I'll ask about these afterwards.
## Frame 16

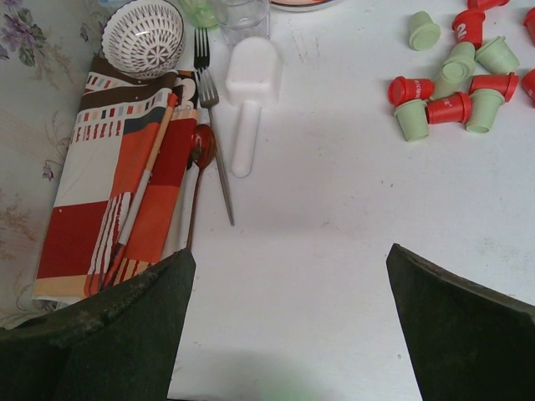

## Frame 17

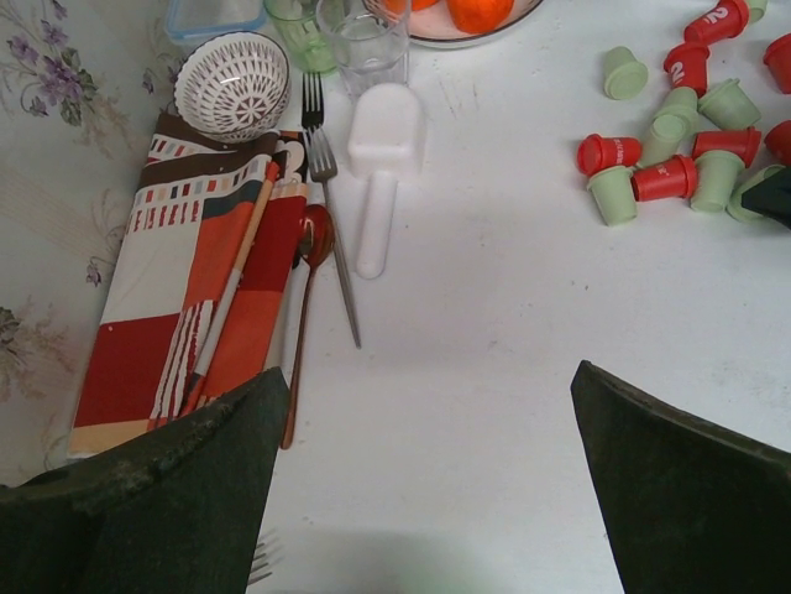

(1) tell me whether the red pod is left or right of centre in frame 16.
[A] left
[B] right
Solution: B
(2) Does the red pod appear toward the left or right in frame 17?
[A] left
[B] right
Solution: B
